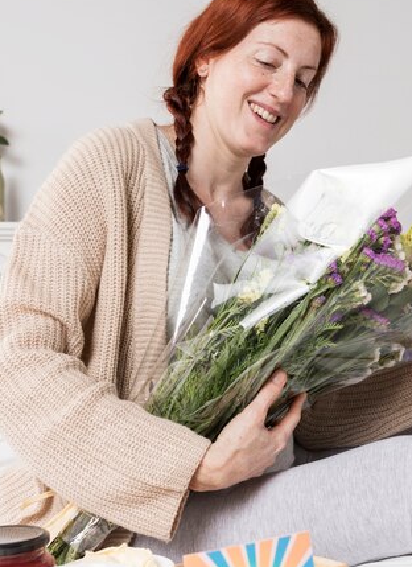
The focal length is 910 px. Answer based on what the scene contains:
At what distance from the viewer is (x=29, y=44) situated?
2.74 m

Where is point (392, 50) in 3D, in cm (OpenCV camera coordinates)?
(63, -78, 307)

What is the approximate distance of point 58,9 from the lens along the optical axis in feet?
9.06

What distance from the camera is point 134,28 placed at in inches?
111

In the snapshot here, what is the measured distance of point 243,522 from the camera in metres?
1.28

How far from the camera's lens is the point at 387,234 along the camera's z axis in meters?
1.23

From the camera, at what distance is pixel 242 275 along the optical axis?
1.27 metres

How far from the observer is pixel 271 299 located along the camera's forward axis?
122 centimetres

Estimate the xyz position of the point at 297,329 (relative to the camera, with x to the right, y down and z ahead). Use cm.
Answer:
(12, 6, 122)

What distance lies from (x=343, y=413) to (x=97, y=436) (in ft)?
1.98

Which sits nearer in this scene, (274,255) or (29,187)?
(274,255)

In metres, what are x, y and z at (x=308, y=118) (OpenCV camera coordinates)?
(0.34, -0.55, 3.03)

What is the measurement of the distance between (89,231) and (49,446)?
13.0 inches

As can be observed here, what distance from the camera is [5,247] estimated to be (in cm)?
254

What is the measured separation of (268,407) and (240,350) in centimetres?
10

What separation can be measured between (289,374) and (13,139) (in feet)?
5.64

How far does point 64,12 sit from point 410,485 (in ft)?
6.65

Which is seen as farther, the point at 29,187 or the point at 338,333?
the point at 29,187

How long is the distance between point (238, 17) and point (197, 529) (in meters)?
0.86

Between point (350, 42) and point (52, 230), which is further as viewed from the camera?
point (350, 42)

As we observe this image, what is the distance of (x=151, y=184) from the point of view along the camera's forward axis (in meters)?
1.48
